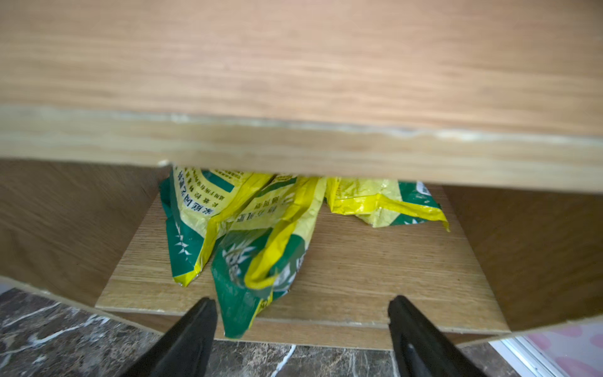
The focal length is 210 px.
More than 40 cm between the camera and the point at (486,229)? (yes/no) No.
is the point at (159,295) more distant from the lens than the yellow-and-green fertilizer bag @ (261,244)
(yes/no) Yes.
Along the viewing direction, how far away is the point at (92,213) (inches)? 5.9
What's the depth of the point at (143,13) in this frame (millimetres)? 66
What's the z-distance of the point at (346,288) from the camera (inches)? 6.5
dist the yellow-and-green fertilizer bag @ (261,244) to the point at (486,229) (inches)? 7.5
